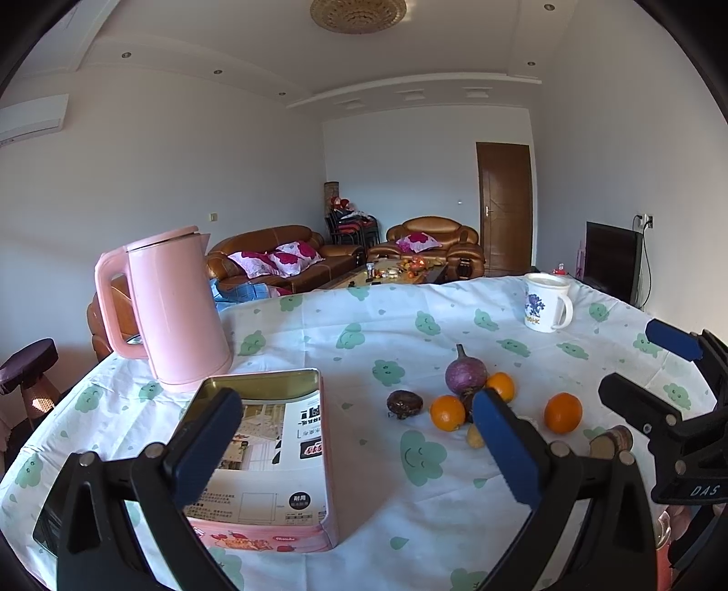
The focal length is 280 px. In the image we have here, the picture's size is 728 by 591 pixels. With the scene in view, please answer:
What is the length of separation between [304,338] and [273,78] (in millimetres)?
3620

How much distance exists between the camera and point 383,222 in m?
4.441

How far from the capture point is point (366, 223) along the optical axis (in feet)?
13.587

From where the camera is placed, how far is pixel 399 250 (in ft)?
11.434

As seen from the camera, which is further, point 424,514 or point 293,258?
point 293,258

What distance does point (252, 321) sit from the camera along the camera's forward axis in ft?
1.613

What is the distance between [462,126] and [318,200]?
270.9 cm

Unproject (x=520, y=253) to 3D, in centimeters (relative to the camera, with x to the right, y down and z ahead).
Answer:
(261.1, -91.5, 379.8)

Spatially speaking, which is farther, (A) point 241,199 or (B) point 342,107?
(B) point 342,107

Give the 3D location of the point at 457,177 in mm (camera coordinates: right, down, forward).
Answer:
(1576, -2086, 3768)

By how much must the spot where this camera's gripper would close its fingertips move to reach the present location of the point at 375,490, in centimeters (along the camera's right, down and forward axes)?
(1.6, 11.9, 7.1)

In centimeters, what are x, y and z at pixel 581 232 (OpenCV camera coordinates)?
(241.5, -83.7, 216.4)

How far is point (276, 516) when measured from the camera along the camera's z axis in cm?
17.5

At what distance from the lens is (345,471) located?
22.5 centimetres

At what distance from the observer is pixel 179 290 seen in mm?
325

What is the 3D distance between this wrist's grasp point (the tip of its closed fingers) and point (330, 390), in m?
0.228

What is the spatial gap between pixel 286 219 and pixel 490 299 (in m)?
3.634

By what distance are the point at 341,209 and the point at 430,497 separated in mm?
4407

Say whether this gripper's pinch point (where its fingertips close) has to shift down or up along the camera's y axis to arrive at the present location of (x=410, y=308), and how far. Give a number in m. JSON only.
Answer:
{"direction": "up", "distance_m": 0.041}

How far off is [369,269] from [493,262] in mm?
2817

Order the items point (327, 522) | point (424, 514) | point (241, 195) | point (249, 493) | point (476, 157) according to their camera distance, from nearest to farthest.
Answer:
point (327, 522) < point (424, 514) < point (249, 493) < point (241, 195) < point (476, 157)

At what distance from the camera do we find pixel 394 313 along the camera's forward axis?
52.2cm

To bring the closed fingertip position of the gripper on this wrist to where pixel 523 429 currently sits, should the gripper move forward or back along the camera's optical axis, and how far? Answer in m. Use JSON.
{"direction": "back", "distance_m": 0.057}

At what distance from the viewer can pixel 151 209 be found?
1.894 meters

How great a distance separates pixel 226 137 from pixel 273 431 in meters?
3.393

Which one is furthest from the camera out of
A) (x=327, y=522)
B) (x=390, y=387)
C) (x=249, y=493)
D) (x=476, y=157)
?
(x=476, y=157)

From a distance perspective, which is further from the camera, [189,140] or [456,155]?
[456,155]
